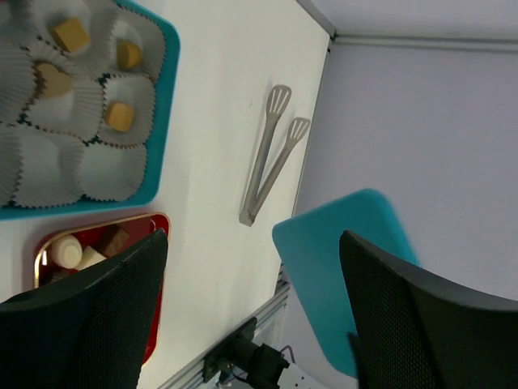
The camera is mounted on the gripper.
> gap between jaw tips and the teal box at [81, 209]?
8.0 in
